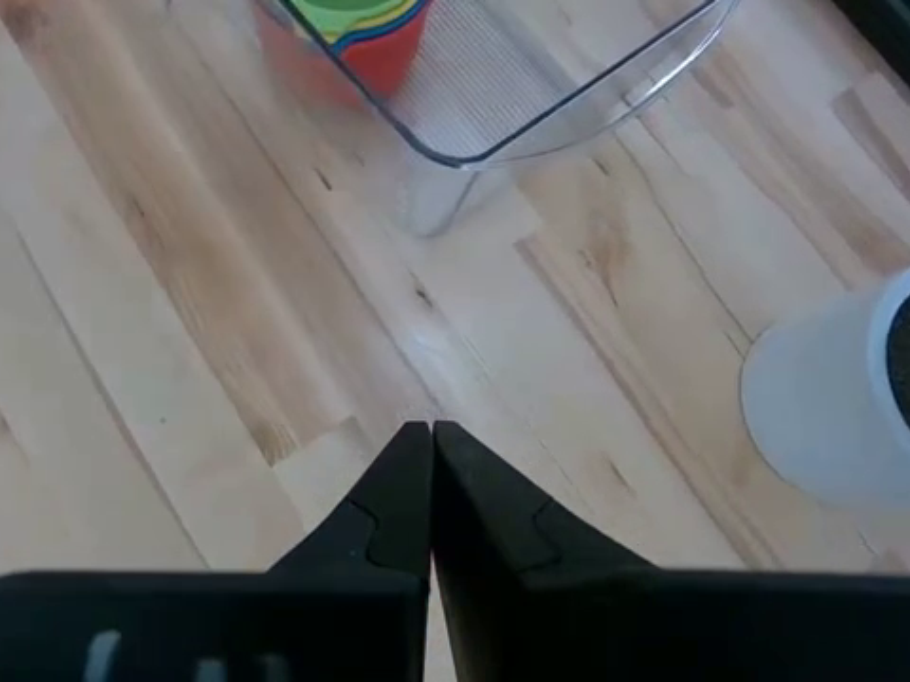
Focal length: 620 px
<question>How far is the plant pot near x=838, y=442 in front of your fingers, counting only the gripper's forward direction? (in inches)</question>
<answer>5</answer>
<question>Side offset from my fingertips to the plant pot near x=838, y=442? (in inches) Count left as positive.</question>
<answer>-7</answer>
